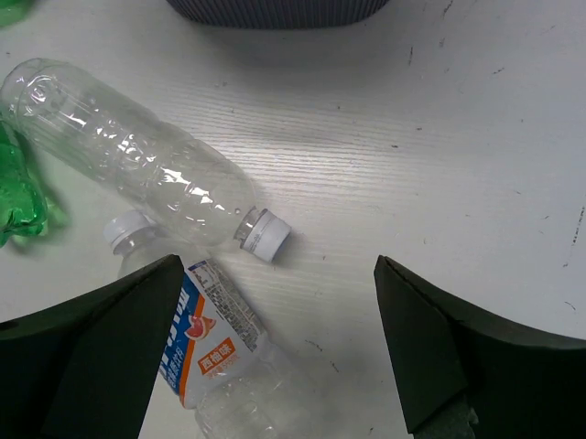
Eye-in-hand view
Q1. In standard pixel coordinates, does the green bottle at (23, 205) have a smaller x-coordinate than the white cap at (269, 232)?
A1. Yes.

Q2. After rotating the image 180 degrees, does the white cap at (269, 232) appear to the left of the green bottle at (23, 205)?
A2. Yes.

